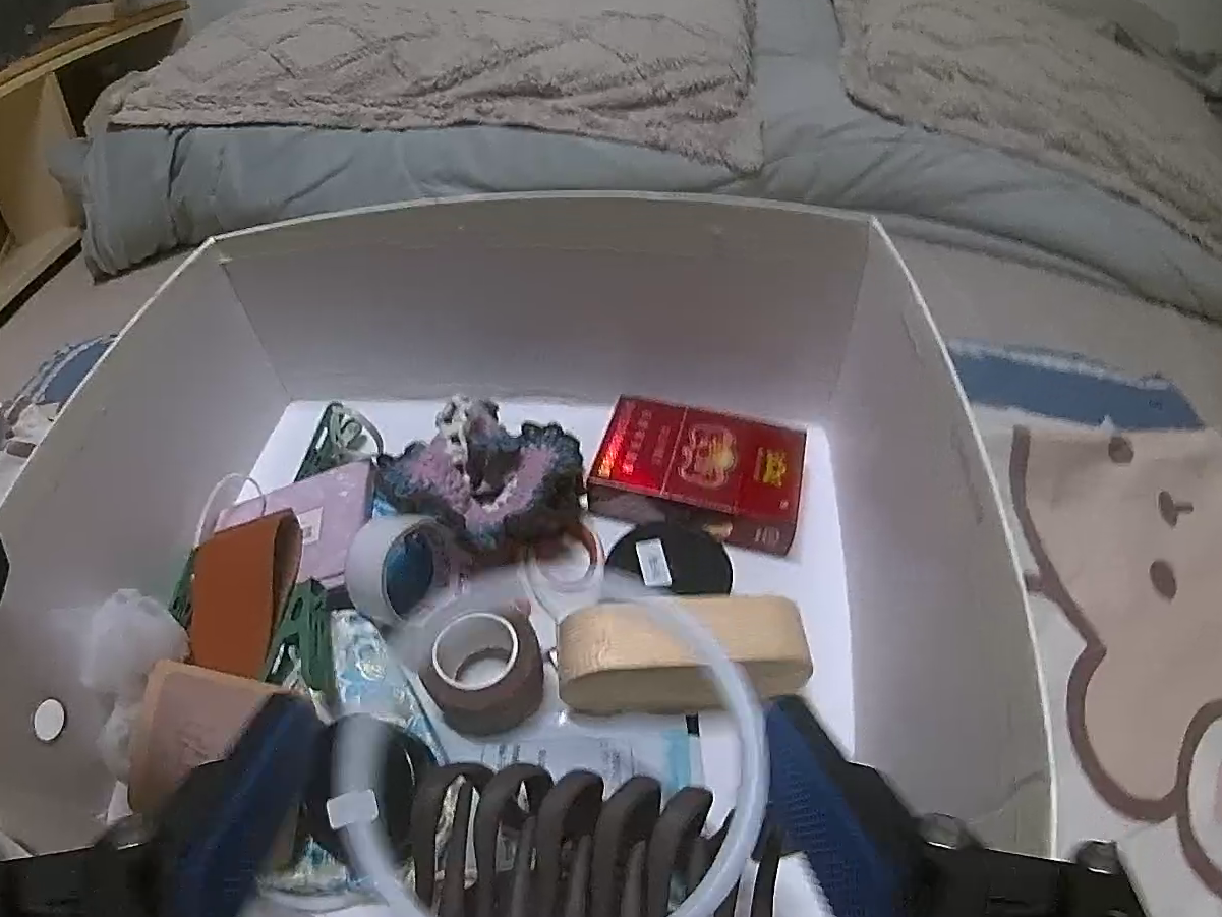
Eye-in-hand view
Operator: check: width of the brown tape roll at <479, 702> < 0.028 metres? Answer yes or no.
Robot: no
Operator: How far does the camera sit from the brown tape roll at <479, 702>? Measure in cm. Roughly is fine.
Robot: 20
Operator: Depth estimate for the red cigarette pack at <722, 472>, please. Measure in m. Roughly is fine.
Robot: 0.25
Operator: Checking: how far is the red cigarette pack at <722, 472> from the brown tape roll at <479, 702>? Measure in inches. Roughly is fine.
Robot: 5
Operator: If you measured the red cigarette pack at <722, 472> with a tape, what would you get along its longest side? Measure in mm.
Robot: 87
